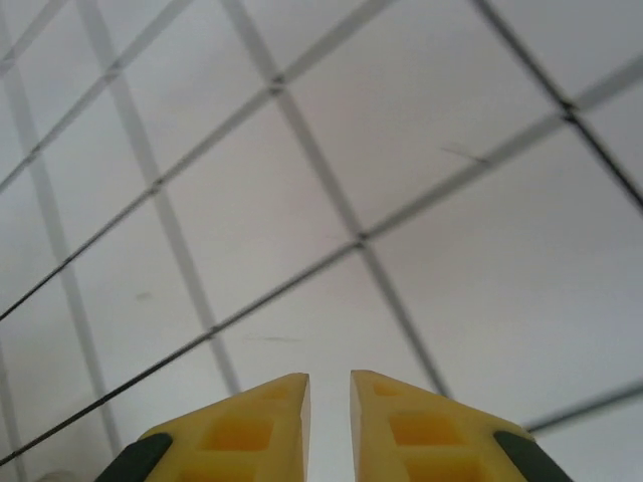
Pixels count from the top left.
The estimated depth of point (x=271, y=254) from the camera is 8.2 inches.
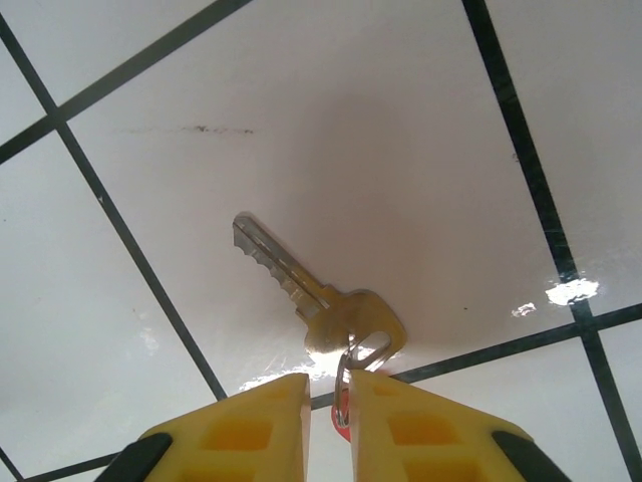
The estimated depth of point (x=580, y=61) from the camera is 3.1 inches.
